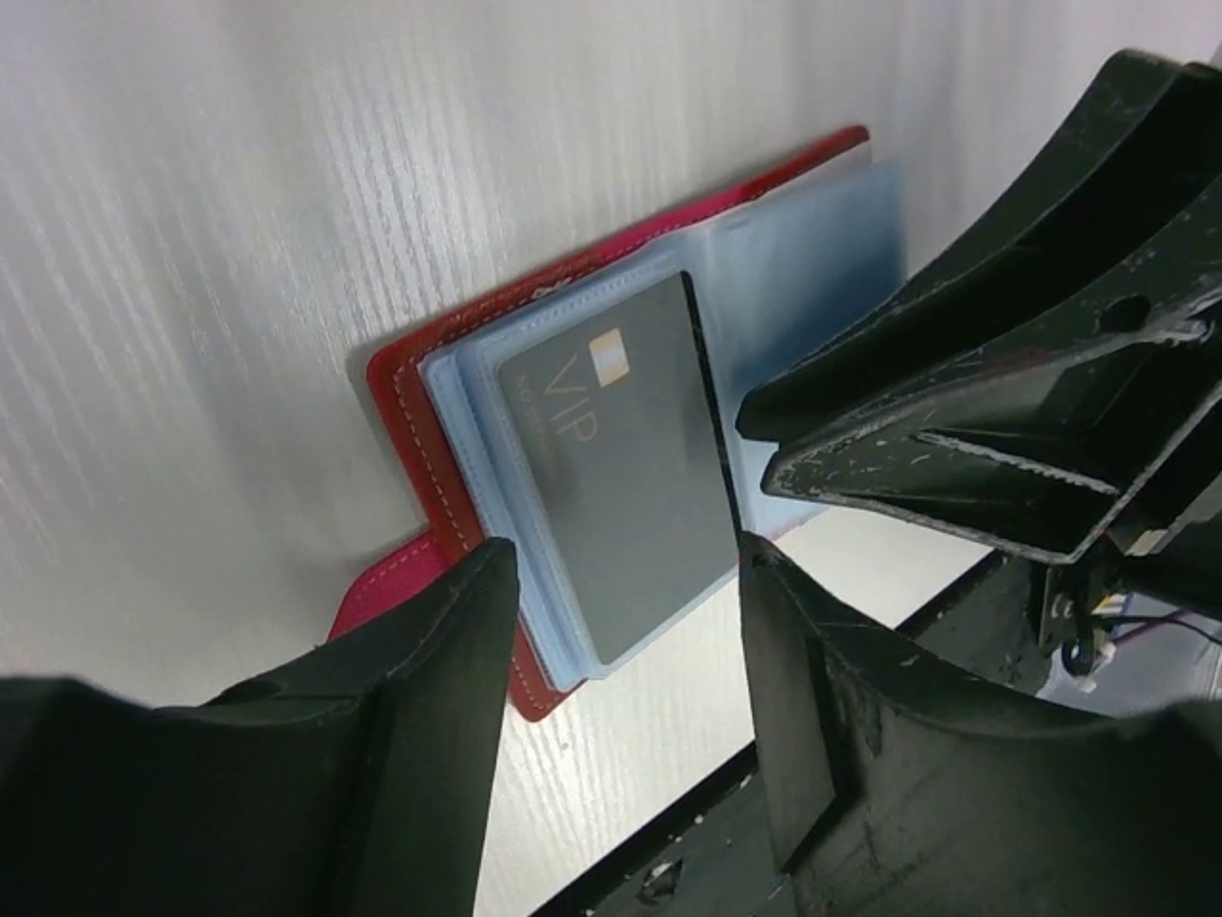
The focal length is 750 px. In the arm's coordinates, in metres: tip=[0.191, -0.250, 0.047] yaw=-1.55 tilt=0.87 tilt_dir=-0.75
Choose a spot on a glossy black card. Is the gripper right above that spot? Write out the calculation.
Glossy black card: at (608, 400)
Spot straight below the gripper: (555, 520)
Offset right in the picture: about 0.014 m
Offset up in the picture: about 0.026 m
Picture right, in the arm's axes = (cos(yaw), sin(yaw)) = (cos(-1.55), sin(-1.55)) = (0.021, -1.000)
Picture up, in the arm's axes = (-sin(yaw), cos(yaw)) = (1.000, 0.021)
Move = offset right * picture right + offset up * picture up = 0.014 * (0.021, -1.000) + 0.026 * (1.000, 0.021) = (0.026, -0.013) m
Target = tip + move = (0.191, -0.250) + (0.026, -0.013) = (0.217, -0.263) m
Length of the move = sqrt(0.026^2 + (-0.013)^2) = 0.029 m
Lined up (within 0.02 m)? 0.029 >= 0.02, so no
